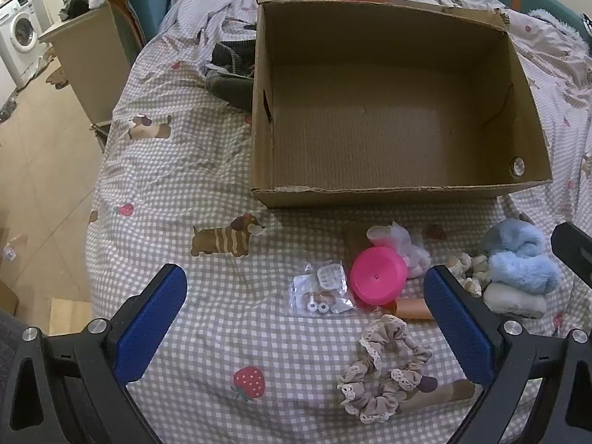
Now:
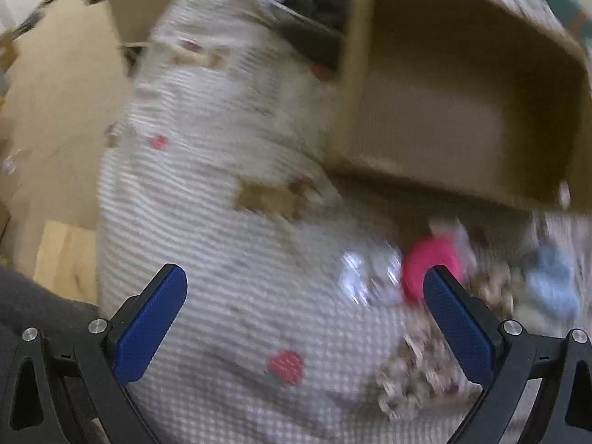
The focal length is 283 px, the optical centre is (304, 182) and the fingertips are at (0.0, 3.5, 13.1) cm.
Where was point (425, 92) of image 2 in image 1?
[348, 109]
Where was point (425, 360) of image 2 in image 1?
[391, 361]
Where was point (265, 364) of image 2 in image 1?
[230, 381]
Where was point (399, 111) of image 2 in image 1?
[326, 135]
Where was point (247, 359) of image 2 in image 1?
[215, 378]
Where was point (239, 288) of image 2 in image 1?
[201, 319]
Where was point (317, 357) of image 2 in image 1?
[276, 370]
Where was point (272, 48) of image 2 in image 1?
[209, 107]
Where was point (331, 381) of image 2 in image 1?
[293, 390]
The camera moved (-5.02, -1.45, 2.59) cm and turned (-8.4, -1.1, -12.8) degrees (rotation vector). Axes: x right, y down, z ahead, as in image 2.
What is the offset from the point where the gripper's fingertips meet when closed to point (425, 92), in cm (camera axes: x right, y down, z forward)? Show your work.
Same point in image 1: (348, 109)
Lens distortion: too large to triangulate
Depth by eye ≈ 27.1 cm
Right of the camera ≈ 12.9 cm
Down from the camera ≈ -9.6 cm
From the fingertips = (right, down, depth) − fingertips = (12.9, -9.6, 27.1) − (0.0, 3.5, 13.1) = (12.9, -13.1, 14.0) cm
Between the fingers? no
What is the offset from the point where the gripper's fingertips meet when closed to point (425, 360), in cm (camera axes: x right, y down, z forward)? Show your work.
Same point in image 1: (391, 361)
Lens distortion: too large to triangulate
Depth by eye ≈ 16.5 cm
Right of the camera ≈ 8.9 cm
Down from the camera ≈ 13.2 cm
From the fingertips = (right, down, depth) − fingertips = (8.9, 13.2, 16.5) − (0.0, 3.5, 13.1) = (8.9, 9.7, 3.4) cm
Between the fingers? no
